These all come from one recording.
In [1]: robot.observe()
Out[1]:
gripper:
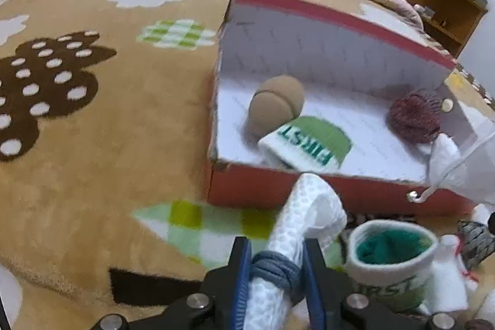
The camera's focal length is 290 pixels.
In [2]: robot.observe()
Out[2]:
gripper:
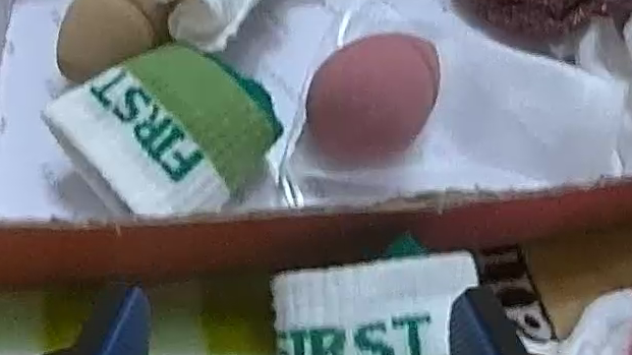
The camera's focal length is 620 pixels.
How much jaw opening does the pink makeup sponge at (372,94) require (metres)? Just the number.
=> 0.043
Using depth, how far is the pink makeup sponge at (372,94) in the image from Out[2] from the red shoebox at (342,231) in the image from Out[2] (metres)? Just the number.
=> 0.049
